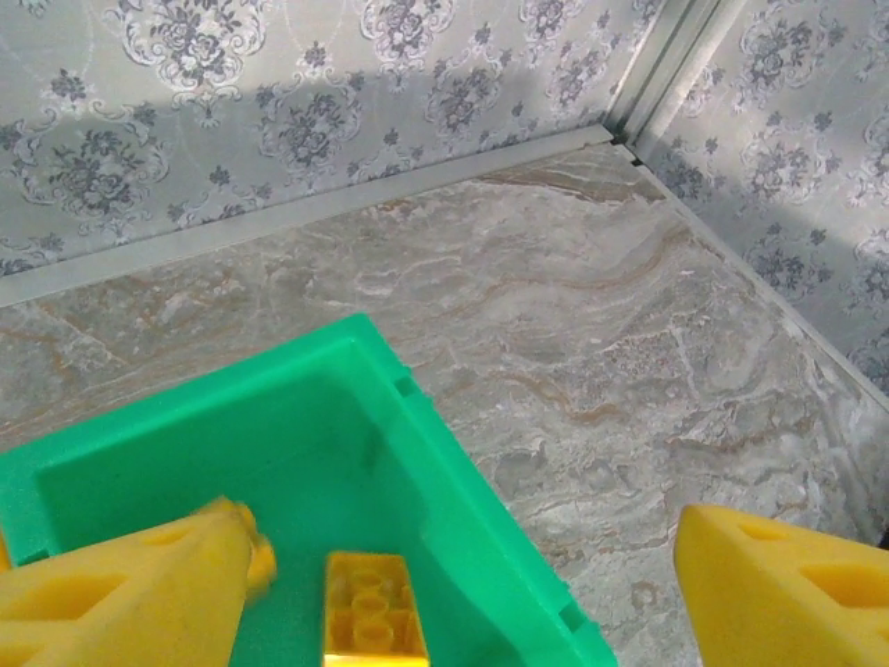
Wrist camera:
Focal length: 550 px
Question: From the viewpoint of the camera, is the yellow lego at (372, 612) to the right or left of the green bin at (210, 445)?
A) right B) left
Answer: A) right

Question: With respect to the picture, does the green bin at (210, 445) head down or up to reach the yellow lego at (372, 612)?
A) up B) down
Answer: B) down

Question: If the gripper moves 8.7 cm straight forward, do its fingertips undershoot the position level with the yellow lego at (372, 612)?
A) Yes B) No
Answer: B) No

